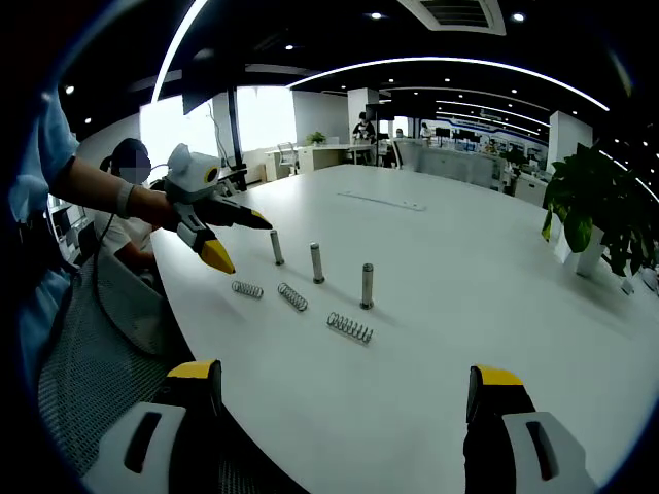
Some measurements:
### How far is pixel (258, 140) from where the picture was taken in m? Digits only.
4.067

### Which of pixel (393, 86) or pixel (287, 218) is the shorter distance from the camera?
pixel (287, 218)

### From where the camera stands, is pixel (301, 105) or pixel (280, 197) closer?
pixel (280, 197)

